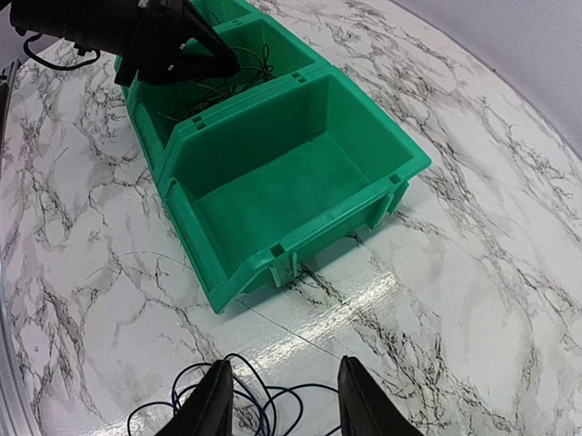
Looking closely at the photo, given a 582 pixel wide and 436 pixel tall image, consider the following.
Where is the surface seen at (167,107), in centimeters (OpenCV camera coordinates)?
(-12.8, -11.9, 31.7)

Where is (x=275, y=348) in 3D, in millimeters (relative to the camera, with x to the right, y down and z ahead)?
(-6, 101, 225)

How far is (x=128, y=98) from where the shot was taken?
301 mm

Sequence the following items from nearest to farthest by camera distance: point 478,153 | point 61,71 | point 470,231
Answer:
point 470,231, point 478,153, point 61,71

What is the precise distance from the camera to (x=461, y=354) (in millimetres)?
210

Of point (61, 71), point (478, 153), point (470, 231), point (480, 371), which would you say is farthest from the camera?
point (61, 71)

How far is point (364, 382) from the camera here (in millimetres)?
75

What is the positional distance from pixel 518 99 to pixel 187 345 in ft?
1.636

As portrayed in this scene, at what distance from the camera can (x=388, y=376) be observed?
8.23 inches

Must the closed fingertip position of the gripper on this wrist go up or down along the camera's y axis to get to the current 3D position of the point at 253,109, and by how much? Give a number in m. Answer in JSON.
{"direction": "up", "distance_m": 0.132}

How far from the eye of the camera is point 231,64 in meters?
0.253

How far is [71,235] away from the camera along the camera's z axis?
0.908 feet

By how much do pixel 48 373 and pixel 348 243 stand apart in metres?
0.309

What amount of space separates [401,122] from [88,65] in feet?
1.620

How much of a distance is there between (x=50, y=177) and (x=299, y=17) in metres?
0.425

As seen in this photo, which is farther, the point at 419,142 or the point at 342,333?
the point at 419,142

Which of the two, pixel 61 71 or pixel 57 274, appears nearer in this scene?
pixel 57 274

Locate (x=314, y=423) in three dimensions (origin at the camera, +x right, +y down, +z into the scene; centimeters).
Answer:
(2.3, 15.5, 19.7)

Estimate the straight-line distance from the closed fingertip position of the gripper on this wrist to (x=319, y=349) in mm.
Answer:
141

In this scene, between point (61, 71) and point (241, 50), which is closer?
point (241, 50)

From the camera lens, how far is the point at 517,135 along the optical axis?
30.5 centimetres

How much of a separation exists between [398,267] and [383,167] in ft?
0.276

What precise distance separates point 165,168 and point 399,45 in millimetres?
361

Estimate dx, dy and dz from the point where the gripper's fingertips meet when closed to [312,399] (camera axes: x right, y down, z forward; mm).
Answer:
(20, 85, 112)

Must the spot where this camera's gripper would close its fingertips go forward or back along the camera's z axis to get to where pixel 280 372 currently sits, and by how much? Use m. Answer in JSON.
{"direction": "forward", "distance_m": 0.123}

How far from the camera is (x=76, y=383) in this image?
0.211 metres

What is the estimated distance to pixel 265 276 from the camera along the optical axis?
0.239 meters
